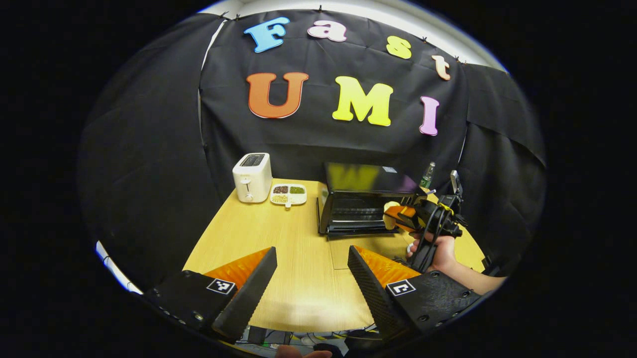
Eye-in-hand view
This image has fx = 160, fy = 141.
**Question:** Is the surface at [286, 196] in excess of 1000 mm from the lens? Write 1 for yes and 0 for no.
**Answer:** 0

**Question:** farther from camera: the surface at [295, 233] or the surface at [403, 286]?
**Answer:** The surface at [295, 233].

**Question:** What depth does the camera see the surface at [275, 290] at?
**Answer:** 290 mm from the camera.

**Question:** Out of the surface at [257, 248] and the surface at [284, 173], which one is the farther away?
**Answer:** The surface at [284, 173], it's more distant.

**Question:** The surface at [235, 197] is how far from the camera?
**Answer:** Roughly 610 mm from the viewpoint.

